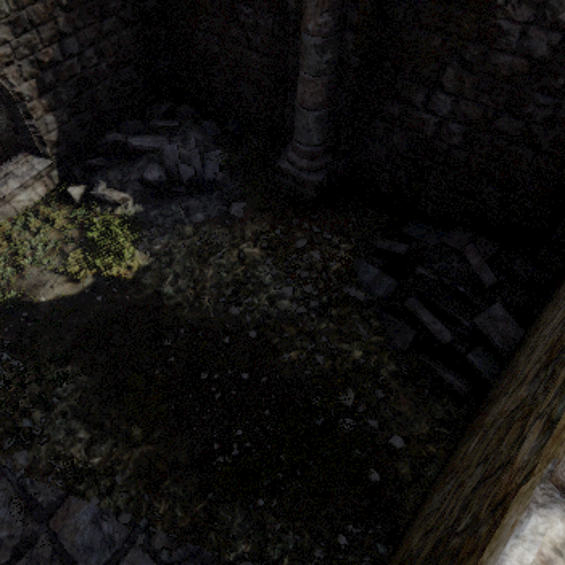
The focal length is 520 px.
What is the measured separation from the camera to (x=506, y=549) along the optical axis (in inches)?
56.2

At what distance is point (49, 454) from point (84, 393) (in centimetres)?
101

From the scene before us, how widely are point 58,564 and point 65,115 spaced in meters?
7.89

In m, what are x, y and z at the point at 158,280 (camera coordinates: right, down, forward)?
(-2.36, -0.07, 9.44)

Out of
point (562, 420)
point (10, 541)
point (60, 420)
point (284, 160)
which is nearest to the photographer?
point (562, 420)

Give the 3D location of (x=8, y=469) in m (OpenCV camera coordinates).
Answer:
(-4.21, 2.81, 7.77)

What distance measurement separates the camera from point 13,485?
25.1 feet

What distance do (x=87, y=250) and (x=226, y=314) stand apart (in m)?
3.18

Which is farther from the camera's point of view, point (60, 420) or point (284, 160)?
point (284, 160)

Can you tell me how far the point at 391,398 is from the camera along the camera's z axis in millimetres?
8339

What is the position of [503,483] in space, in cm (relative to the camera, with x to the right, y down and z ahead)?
(110, 101, 299)

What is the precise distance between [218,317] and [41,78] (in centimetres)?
568

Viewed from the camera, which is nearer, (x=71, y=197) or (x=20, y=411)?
(x=20, y=411)

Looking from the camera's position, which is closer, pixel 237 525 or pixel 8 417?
pixel 237 525

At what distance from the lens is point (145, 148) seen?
10403 mm

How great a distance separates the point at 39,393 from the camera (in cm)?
836

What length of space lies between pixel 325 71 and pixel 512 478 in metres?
6.79

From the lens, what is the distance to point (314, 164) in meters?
9.45

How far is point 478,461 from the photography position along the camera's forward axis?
4443 millimetres

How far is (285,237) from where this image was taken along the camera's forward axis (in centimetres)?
989

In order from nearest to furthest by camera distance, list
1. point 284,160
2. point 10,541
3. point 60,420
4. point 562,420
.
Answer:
point 562,420, point 10,541, point 60,420, point 284,160

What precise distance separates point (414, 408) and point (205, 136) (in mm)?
6750

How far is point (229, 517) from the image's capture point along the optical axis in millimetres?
7500
